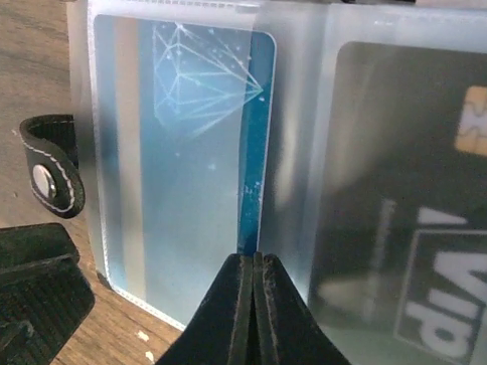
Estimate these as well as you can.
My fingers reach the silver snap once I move 5.5 cm to the left, 1.8 cm up and 1.5 cm forward.
